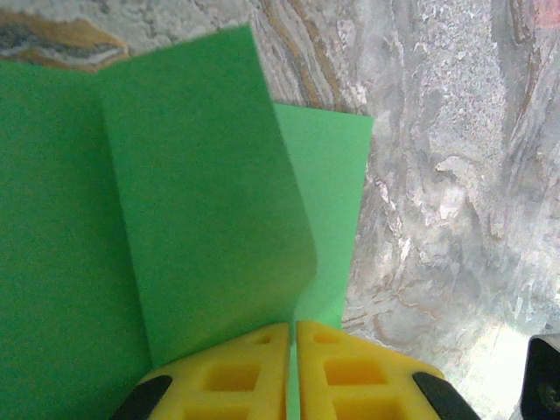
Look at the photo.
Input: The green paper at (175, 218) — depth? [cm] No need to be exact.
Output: Close to 6 centimetres.
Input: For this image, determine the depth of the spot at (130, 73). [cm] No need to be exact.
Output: It's 5 centimetres away.
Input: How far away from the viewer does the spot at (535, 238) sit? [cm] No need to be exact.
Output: 28 centimetres or so.
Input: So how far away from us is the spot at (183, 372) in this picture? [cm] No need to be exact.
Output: Roughly 6 centimetres.
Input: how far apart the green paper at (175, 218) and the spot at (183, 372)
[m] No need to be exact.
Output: Straight line: 0.03 metres.
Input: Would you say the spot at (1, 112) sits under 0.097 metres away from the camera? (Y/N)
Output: Y.
